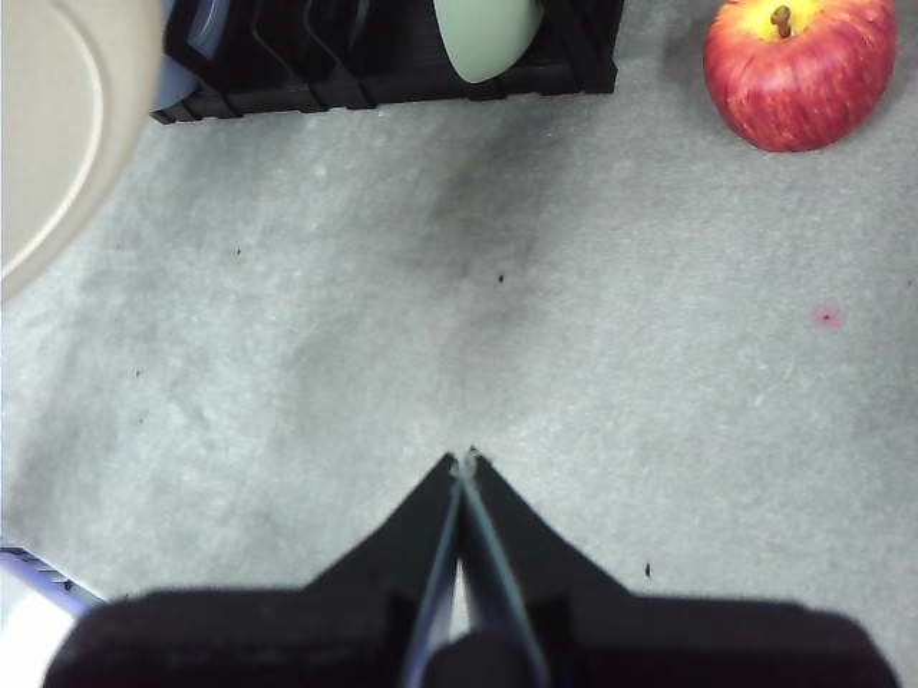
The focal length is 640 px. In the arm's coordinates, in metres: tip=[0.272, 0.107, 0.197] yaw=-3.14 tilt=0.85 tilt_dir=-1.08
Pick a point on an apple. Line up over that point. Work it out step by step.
Apple: at (798, 70)
Where the gripper would land: (662, 532)
Offset right in the image ≈ 0.081 m
Offset up in the image ≈ 0.164 m
Image right, in the arm's axes = (cos(yaw), sin(yaw)) = (cos(-3.14), sin(-3.14)) = (-1.000, -0.002)
Image up, in the arm's axes = (-sin(yaw), cos(yaw)) = (0.002, -1.000)
Move = offset right × image right + offset up × image up = 0.081 × (-1.000, -0.002) + 0.164 × (0.002, -1.000) = (-0.081, -0.164) m
Target = tip + move = (0.272, 0.107) + (-0.081, -0.164) = (0.191, -0.057) m
Length of the move = √((-0.081)² + (-0.164)²) = 0.183 m
Lined up before the move (within 0.02 m)? 0.183 ≥ 0.02, so no
